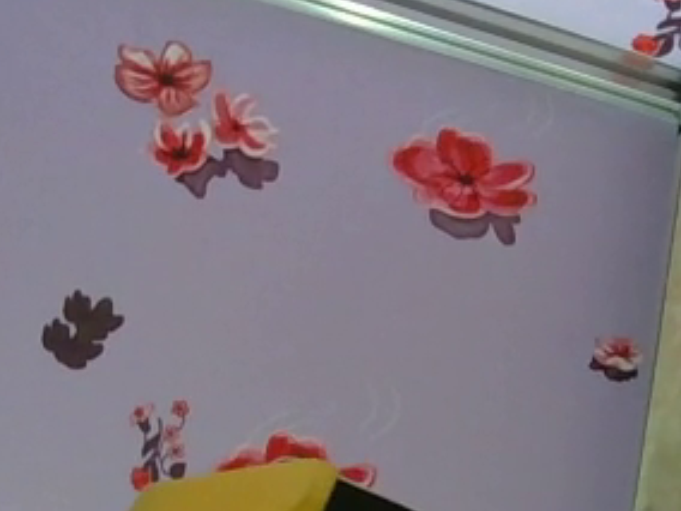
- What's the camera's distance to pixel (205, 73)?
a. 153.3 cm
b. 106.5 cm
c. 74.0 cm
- c. 74.0 cm
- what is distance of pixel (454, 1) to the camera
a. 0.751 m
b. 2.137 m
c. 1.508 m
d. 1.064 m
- a. 0.751 m
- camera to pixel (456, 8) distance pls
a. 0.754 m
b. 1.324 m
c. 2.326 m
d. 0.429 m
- a. 0.754 m
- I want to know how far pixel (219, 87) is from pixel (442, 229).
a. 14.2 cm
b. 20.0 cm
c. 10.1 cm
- b. 20.0 cm
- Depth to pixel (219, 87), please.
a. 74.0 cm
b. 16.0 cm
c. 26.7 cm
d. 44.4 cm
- a. 74.0 cm
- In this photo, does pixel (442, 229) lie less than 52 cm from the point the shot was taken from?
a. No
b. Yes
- a. No
